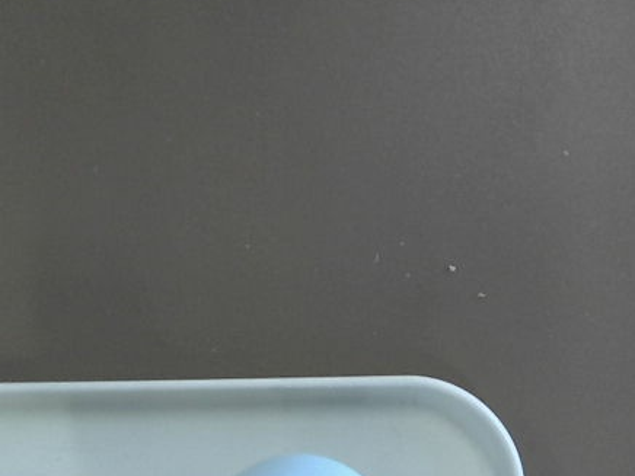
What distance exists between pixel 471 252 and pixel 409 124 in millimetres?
48

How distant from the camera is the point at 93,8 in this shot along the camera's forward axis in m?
0.249

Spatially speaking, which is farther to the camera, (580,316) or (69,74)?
(69,74)

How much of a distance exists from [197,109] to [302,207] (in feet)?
0.166

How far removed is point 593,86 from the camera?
226 millimetres

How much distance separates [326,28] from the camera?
239 millimetres

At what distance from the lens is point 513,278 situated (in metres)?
0.220

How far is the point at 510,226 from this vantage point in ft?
0.731

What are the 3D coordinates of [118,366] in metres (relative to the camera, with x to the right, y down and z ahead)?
(-0.067, 0.044, 0.230)

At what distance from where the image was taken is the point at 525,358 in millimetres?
216

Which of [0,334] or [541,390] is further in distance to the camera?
[0,334]

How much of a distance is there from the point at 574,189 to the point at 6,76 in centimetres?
20.2

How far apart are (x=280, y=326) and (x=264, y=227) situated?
0.112ft

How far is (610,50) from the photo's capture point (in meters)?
0.227

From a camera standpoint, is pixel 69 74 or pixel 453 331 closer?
pixel 453 331

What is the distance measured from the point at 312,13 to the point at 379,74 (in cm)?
3.2

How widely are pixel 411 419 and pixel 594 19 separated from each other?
5.86 inches

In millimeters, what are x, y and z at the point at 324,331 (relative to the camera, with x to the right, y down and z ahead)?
(2, 31, 224)

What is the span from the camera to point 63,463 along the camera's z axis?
22.5cm

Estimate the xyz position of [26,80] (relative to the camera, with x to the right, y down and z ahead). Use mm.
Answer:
(-103, -55, 247)

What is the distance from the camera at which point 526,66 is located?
0.754 ft
